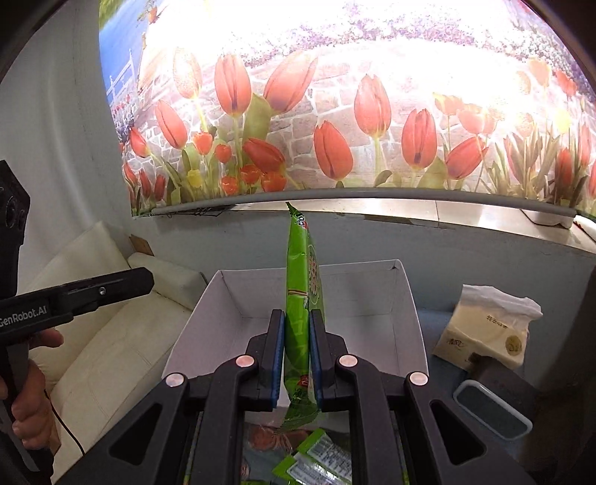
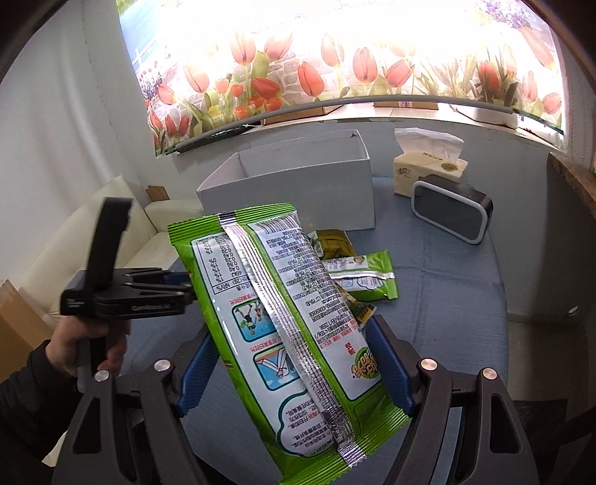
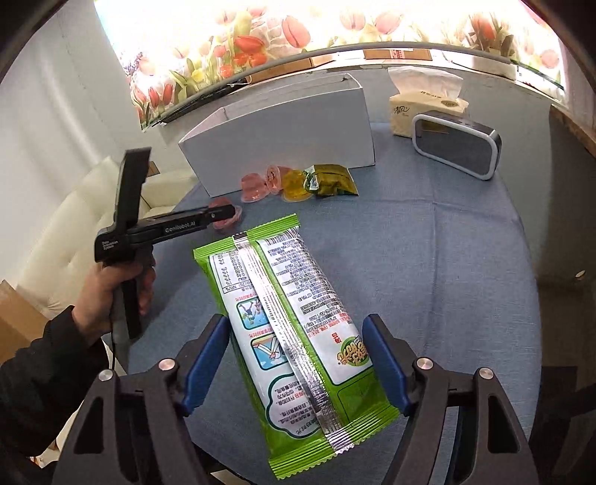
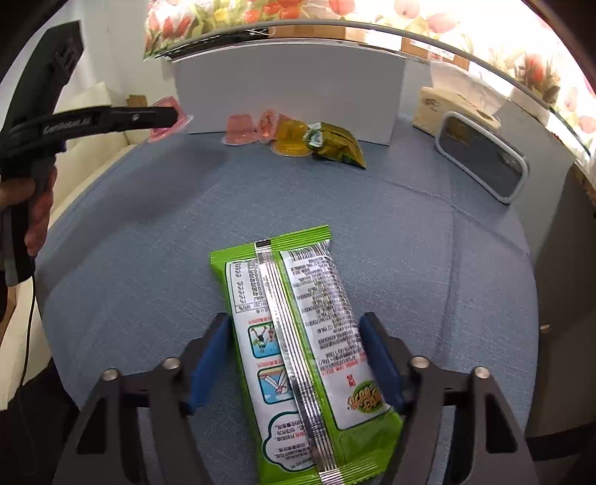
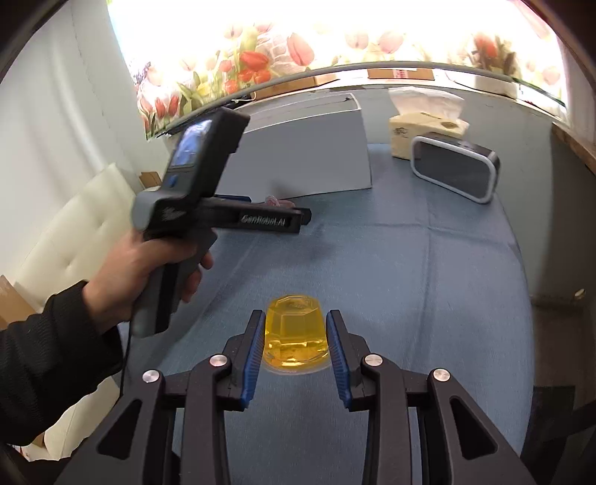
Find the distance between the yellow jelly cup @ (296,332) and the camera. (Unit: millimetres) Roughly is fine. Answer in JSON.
{"result_mm": 122}
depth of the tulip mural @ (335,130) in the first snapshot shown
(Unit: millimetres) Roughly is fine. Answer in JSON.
{"result_mm": 318}
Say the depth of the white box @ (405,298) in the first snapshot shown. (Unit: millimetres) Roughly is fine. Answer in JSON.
{"result_mm": 263}
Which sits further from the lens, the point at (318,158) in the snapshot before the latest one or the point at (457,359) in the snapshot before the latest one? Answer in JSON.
{"result": "point at (318,158) in the snapshot before the latest one"}
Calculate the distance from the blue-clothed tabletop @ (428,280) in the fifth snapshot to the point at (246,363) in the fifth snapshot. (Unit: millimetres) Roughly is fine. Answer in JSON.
{"result_mm": 182}
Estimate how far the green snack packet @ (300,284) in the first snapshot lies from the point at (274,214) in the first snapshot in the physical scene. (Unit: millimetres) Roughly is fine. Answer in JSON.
{"result_mm": 396}
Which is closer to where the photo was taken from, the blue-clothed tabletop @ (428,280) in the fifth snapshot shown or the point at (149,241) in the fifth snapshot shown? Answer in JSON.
{"result": "point at (149,241) in the fifth snapshot shown"}
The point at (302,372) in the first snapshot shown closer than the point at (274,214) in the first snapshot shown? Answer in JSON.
{"result": true}
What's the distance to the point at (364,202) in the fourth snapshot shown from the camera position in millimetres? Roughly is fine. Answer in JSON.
{"result_mm": 179}
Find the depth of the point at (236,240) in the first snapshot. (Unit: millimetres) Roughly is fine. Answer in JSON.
{"result_mm": 615}
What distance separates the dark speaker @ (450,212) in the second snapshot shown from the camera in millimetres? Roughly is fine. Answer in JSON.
{"result_mm": 282}
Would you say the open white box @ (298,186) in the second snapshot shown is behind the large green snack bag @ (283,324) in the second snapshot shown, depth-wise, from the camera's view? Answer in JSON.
{"result": true}
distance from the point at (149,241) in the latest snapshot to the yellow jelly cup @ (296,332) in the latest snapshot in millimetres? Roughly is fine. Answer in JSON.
{"result_mm": 121}
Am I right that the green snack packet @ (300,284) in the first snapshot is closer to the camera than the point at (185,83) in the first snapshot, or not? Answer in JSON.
{"result": true}
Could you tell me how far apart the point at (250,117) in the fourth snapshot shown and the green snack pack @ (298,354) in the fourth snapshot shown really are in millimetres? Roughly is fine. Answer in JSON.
{"result_mm": 258}
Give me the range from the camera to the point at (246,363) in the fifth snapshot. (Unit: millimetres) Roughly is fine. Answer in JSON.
{"result_mm": 75}
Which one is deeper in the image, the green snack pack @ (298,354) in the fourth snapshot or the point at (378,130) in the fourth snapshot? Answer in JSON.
{"result": "point at (378,130) in the fourth snapshot"}
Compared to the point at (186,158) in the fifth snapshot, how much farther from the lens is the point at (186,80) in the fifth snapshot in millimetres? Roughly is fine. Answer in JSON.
{"result_mm": 360}
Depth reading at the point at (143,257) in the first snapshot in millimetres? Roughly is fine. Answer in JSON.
{"result_mm": 1015}
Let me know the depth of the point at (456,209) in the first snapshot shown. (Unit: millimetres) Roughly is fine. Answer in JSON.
{"result_mm": 356}
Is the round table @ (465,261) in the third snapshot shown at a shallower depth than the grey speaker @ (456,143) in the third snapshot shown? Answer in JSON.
{"result": true}
